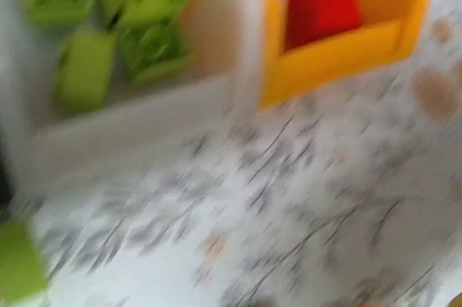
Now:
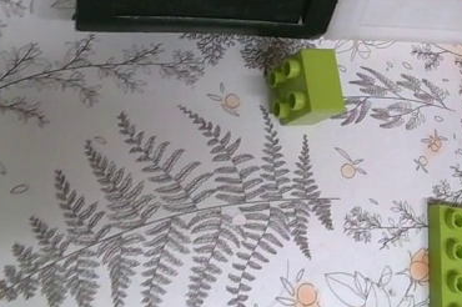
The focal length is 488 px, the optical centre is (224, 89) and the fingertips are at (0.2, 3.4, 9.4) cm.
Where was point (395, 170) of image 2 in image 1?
[169, 295]
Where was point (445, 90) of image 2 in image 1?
[221, 173]
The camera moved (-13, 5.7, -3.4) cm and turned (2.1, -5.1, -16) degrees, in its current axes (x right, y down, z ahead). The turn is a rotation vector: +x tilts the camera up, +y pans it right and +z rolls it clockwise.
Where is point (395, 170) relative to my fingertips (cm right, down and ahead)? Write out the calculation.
Same point in image 1: (169, 295)
Lens distortion: small
Corrected for the turn = (169, 295) rotated by (-2.1, 5.1, 16) degrees = (154, 296)
Disparity in x = 154 − 395 = -241 px
Pixels from centre = 154 − 224 = -70 px
Depth = (focal length × move right − pixels from centre × move ahead) / disparity = (488 × (-13) − (-70) × (-3.4)) / (-241) = (-6344 − 238) / (-241) = -6582 / (-241) = 27.3 cm
Right of the camera = (x − centre x) × depth / focal length = (395 − 224) × 27.3 / 488 = 9.6 cm
Down from the camera = (y − centre y) × depth / focal length = (170 − 89) × 27.3 / 488 = 4.5 cm
From the fingertips = (right, down, depth) − fingertips = (9.6, 4.5, 27.3) − (0.2, 3.4, 9.4) = (9.4, 1.1, 17.9) cm
Would closing now pinch that exact spot? no
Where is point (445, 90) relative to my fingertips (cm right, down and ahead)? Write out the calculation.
Same point in image 1: (221, 173)
Lens distortion: small
Corrected for the turn = (221, 173) rotated by (-2.1, 5.1, 16) degrees = (238, 193)
Disparity in x = 238 − 445 = -207 px
Pixels from centre = 238 − 224 = 14 px
Depth = (focal length × move right − pixels from centre × move ahead) / disparity = (488 × (-13) − 14 × (-3.4)) / (-207) = (-6344 − (-47.6)) / (-207) = -6296.4 / (-207) = 30.4 cm
Right of the camera = (x − centre x) × depth / focal length = (445 − 224) × 30.4 / 488 = 13.8 cm
Down from the camera = (y − centre y) × depth / focal length = (90 − 89) × 30.4 / 488 = 0.1 cm
From the fingertips = (right, down, depth) − fingertips = (13.8, 0.1, 30.4) − (0.2, 3.4, 9.4) = (13.6, -3.3, 21.0) cm
Would closing now pinch that exact spot? no
